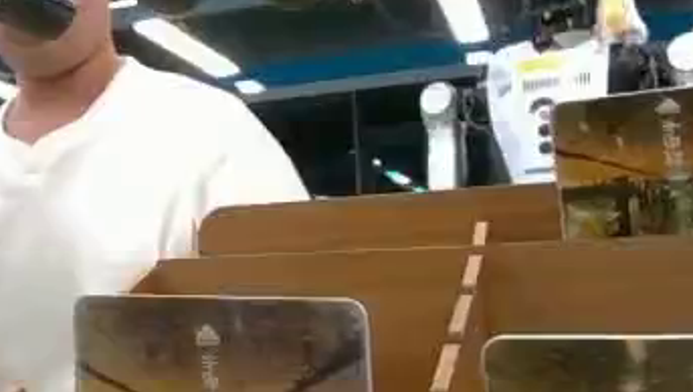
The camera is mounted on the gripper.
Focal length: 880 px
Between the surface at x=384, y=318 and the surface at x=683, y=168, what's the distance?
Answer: Approximately 8.4 cm.
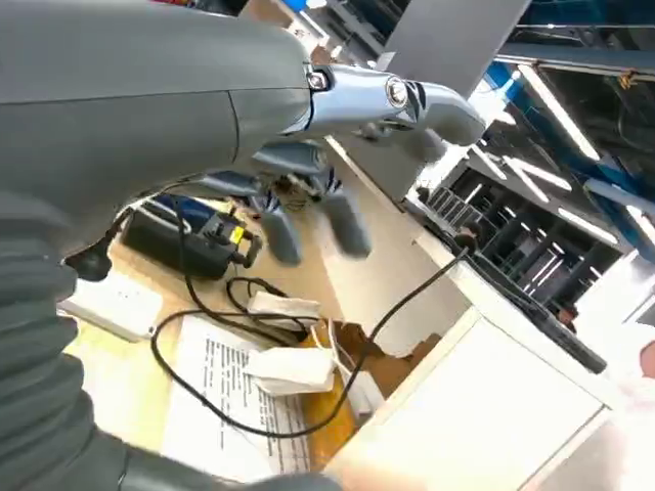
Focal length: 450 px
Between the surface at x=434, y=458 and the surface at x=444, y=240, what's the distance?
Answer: Approximately 18.7 cm.
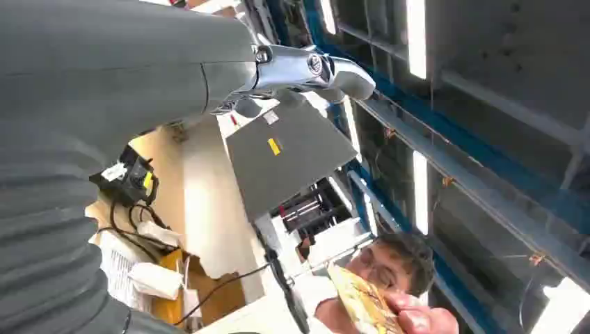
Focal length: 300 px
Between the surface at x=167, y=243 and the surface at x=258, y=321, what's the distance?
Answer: Approximately 30.3 cm.
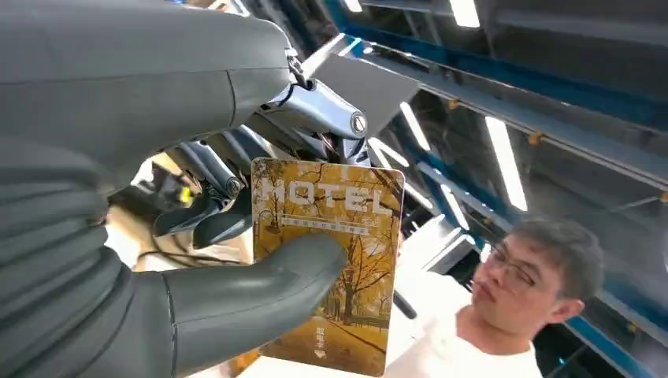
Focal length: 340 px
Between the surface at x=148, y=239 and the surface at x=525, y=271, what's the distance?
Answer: Approximately 62.9 cm.
